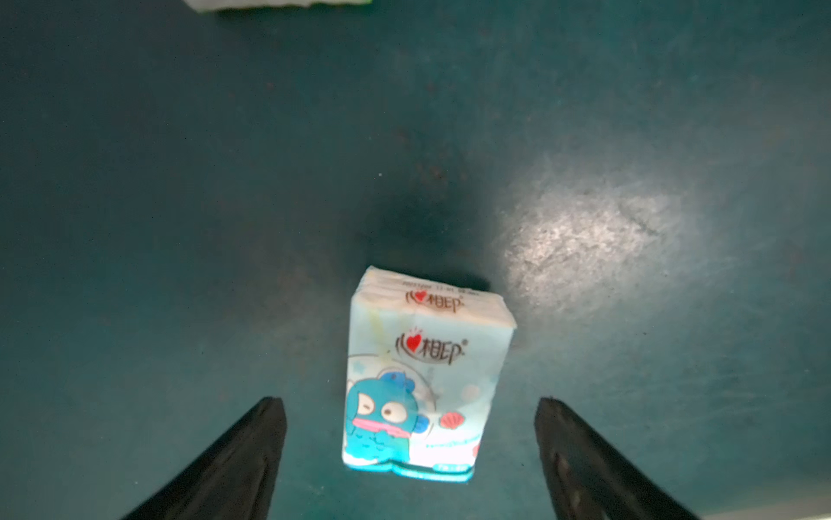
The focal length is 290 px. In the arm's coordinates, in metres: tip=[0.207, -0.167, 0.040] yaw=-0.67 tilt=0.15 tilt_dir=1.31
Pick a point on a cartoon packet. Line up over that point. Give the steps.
Cartoon packet: at (431, 333)
Where the gripper would land: (413, 403)
Gap right in the picture ≈ 0.006 m
Gap up in the picture ≈ 0.026 m
Picture right, in the arm's axes = (cos(yaw), sin(yaw)) = (cos(-0.67), sin(-0.67)) = (0.784, -0.621)
Picture up, in the arm's axes = (-sin(yaw), cos(yaw)) = (0.621, 0.784)
Move = gap right * picture right + gap up * picture up = 0.006 * (0.784, -0.621) + 0.026 * (0.621, 0.784) = (0.021, 0.017) m
Target = tip + move = (0.207, -0.167) + (0.021, 0.017) = (0.228, -0.150) m
Distance to move = sqrt(0.021^2 + 0.017^2) = 0.027 m
Lined up before moving (within 0.02 m)? 0.027 >= 0.02, so no
